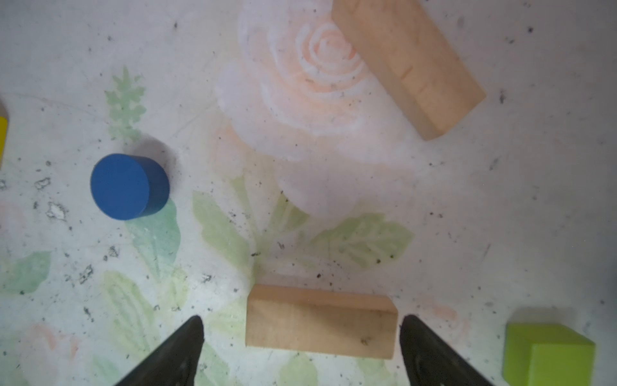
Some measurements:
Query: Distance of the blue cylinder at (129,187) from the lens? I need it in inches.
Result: 4.1 inches
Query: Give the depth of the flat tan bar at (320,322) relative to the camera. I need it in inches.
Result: 4.2 inches
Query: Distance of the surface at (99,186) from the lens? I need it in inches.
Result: 4.1 inches
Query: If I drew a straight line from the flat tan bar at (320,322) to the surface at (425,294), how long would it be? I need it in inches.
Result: 2.4 inches
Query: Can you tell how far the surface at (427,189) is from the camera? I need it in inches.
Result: 4.5 inches
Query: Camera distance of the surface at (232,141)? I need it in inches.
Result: 4.5 inches
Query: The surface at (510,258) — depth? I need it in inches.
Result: 4.5 inches
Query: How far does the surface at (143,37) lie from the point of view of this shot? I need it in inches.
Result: 4.4 inches
